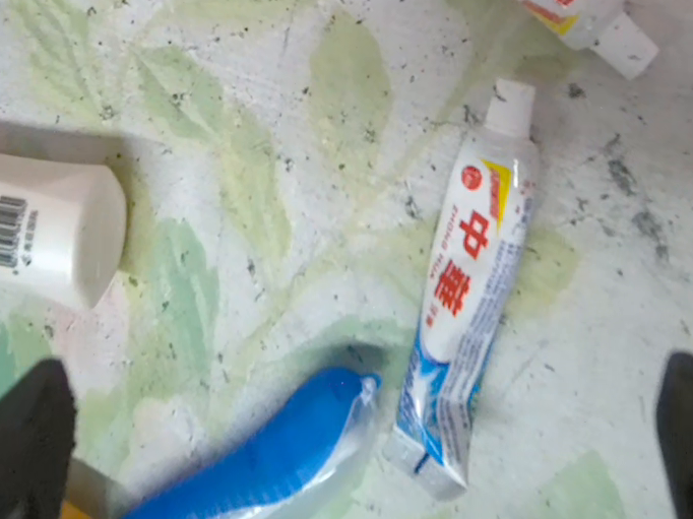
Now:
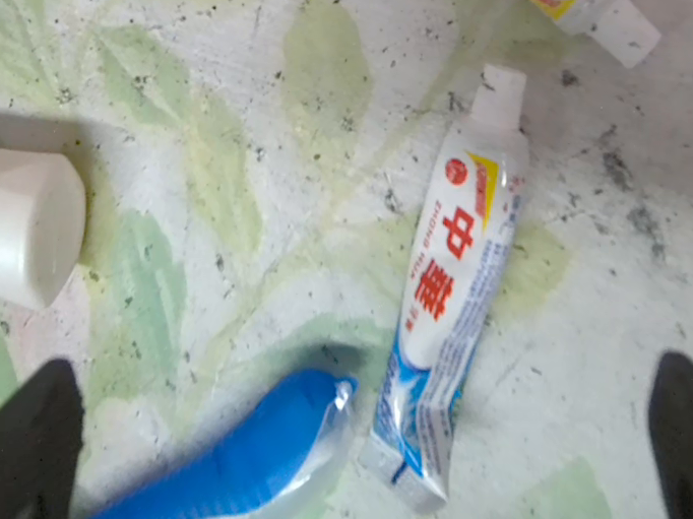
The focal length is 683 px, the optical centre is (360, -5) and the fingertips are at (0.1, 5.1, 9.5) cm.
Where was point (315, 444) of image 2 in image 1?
[341, 437]
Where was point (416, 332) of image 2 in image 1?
[435, 327]
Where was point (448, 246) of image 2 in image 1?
[465, 248]
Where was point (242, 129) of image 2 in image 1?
[272, 141]
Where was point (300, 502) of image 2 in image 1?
[327, 494]
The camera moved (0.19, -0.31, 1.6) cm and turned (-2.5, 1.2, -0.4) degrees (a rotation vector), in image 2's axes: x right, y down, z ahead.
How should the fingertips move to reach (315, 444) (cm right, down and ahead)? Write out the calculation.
Same point in image 1: (341, 437)
Lens distortion: small
With the camera's turn undone = (341, 437) rotated by (2.5, -1.2, 0.4) degrees = (324, 396)
Shift in y = 396 − 444 = -48 px
Pixels from centre = 396 − (-5) = 401 px
Depth = (focal length × move down − pixels from centre × move ahead) / shift = (683 × (-0.31) − 401 × 1.6) / (-48) = (-211.73 − 641.6) / (-48) = -853.33 / (-48) = 17.8 cm
Right of the camera ≈ -1.2 cm
Down from the camera ≈ 10.9 cm
From the fingertips = (right, down, depth) − fingertips = (-1.2, 10.9, 17.8) − (0.1, 5.1, 9.5) = (-1.3, 5.8, 8.3) cm
Between the fingers? no
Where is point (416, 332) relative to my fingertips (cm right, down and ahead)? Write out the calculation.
Same point in image 1: (435, 327)
Lens distortion: small
With the camera's turn undone = (435, 327) rotated by (2.5, -1.2, 0.4) degrees = (417, 291)
Shift in y = 291 − 332 = -41 px
Pixels from centre = 291 − (-5) = 296 px
Depth = (focal length × move down − pixels from centre × move ahead) / shift = (683 × (-0.31) − 296 × 1.6) / (-41) = (-211.73 − 473.6) / (-41) = -685.33 / (-41) = 16.7 cm
Right of the camera ≈ 1.4 cm
Down from the camera ≈ 7.7 cm
From the fingertips = (right, down, depth) − fingertips = (1.4, 7.7, 16.7) − (0.1, 5.1, 9.5) = (1.3, 2.6, 7.2) cm
Between the fingers? no
